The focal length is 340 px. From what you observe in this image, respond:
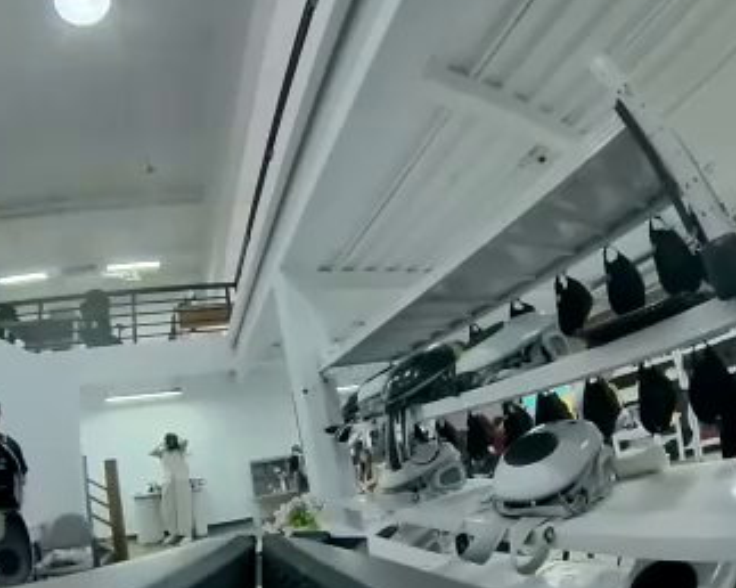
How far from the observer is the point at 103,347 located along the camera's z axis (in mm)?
3693

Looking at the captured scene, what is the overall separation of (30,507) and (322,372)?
262.6 cm

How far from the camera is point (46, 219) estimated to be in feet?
14.916

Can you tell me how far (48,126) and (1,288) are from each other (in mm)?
4268

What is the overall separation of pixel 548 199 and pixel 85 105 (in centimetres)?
539.3

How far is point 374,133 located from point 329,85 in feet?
1.024

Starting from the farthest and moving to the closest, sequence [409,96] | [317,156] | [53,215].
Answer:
[53,215] → [317,156] → [409,96]

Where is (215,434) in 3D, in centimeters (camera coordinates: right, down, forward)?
(-236.0, 219.5, 475.4)

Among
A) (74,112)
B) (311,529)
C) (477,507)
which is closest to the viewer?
(311,529)

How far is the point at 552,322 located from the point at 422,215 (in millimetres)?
1701

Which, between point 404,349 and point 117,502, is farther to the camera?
point 117,502

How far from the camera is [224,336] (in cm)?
457.0

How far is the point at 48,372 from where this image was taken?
2.122 m

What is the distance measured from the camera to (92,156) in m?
4.177

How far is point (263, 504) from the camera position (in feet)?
15.275

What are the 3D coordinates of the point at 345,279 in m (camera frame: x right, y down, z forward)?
(-0.207, -0.141, 3.285)

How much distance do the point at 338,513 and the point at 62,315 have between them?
4.856 m

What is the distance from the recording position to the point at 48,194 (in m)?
4.247

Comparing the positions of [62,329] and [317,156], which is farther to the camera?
[62,329]

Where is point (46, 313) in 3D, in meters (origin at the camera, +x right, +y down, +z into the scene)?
(-4.600, 0.049, 3.652)

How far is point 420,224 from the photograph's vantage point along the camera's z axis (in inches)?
114.92

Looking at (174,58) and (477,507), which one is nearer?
(477,507)

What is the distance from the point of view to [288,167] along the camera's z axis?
2025mm
